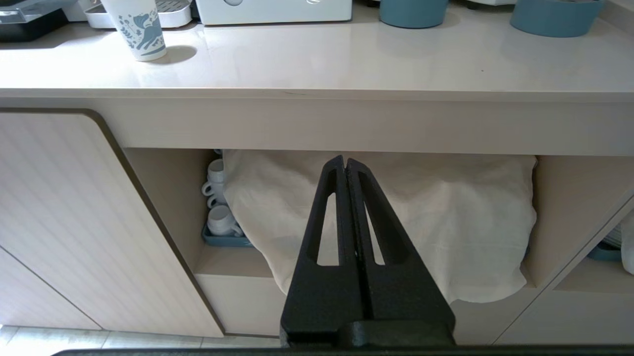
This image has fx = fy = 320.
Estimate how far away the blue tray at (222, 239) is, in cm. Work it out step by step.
Actual size ≈ 12.1 cm
Edge pixels: (202, 233), (246, 247)
Apparent size = sqrt((246 - 202)^2 + (247 - 233)^2) = 46 px
Distance from the camera = focal length * actual size / apparent size = 320 * 12.1 / 46 = 84.2 cm
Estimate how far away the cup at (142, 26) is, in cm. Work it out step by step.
Actual size ≈ 5.9 cm
Edge pixels: (118, 32), (159, 22)
Apparent size = sqrt((159 - 118)^2 + (32 - 22)^2) = 42 px
Distance from the camera = focal length * actual size / apparent size = 320 * 5.9 / 42 = 45.0 cm
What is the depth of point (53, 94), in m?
0.46
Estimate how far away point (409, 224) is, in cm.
72.3
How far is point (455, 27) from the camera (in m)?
0.58
